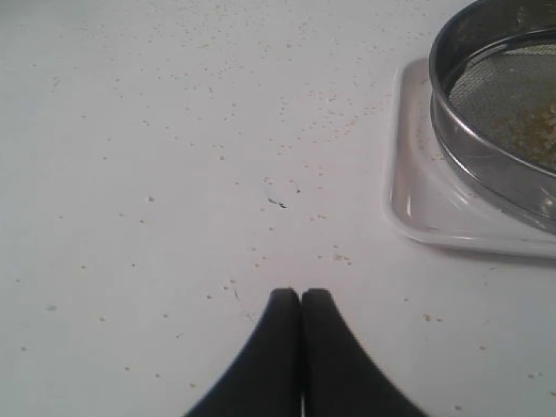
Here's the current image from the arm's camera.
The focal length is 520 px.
Can you see whether the surface at (x=170, y=244) or the surface at (x=147, y=77) is farther from the camera?
surface at (x=147, y=77)
The surface at (x=512, y=283) to the surface at (x=147, y=77), how far? (Unit: mm) Just the number.
334
Distance of the surface at (x=392, y=116) from the lens? (Unit: mm) Just the number.
365
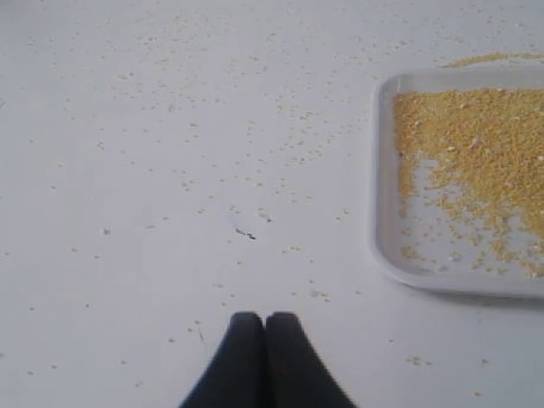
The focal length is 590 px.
Can you see whether the surface at (x=499, y=247) or the surface at (x=418, y=379) is farther from the camera?
surface at (x=499, y=247)
The surface at (x=313, y=109) to the surface at (x=517, y=212), how far? (Unit: mm) Just the number.
158
Distance of the surface at (x=517, y=212) from the lens? (Unit: mm) Just the number.
323
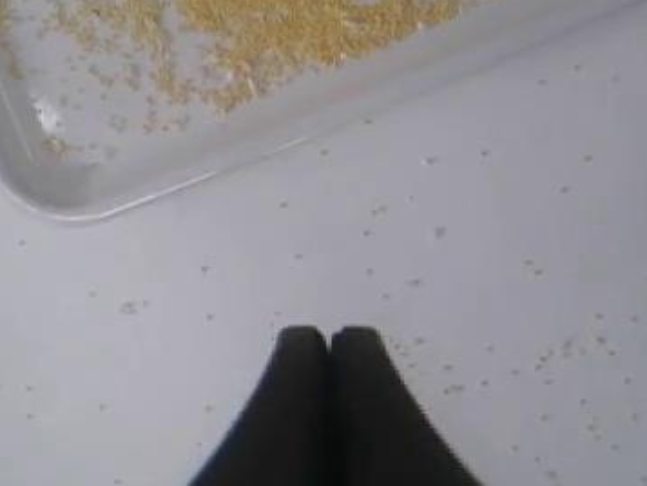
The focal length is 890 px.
Can you see whether the surface at (x=415, y=432) or the surface at (x=265, y=267) is farther from the camera?
surface at (x=265, y=267)
The surface at (x=9, y=318) to the surface at (x=35, y=189), how far? (Unit: mm) Just the number.
49
Distance of the surface at (x=370, y=17) from the lens? (Unit: mm) Just the number.
296
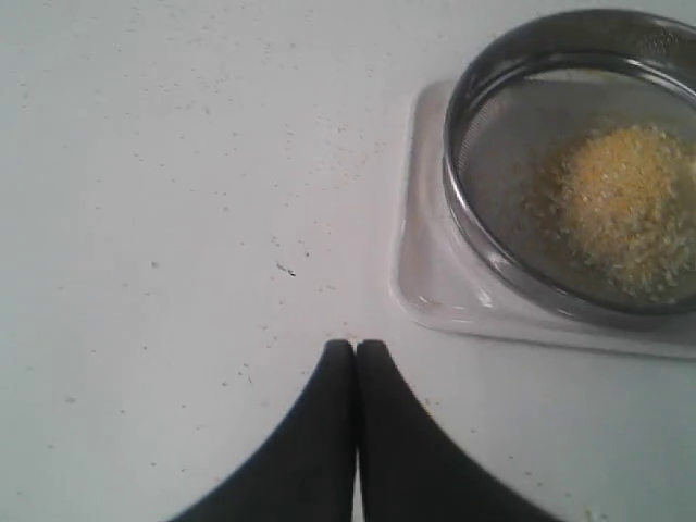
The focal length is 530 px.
Can you see whether the surface at (x=131, y=375) or the surface at (x=656, y=84) is farther from the camera?
surface at (x=656, y=84)
The surface at (x=275, y=462) to the surface at (x=90, y=435), how far? (Unit: mm) Just the number.
272
Distance of the surface at (x=101, y=36) from the lens? (Unit: mm) Just the number.
441
